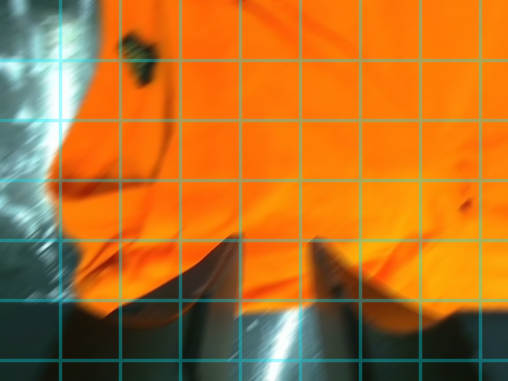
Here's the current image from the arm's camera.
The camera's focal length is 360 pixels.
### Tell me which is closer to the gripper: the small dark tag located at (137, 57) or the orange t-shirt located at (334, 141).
For the small dark tag located at (137, 57) versus the orange t-shirt located at (334, 141), the item nearer the tool tip is the orange t-shirt.

